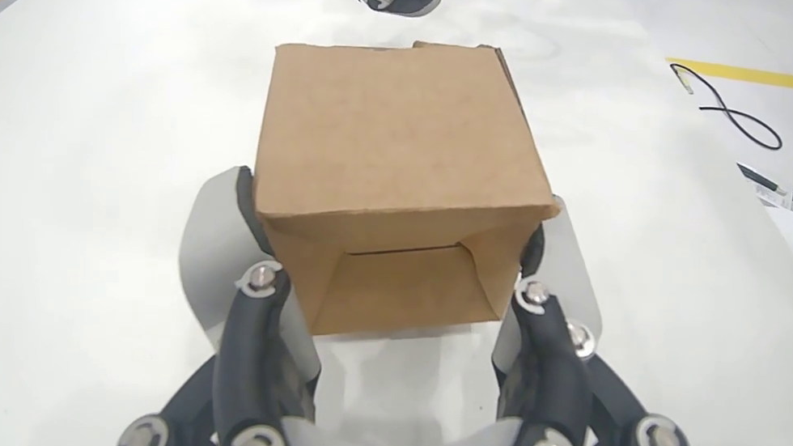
Can you estimate how wide the carton @ (399, 155) actually is?
8 cm.

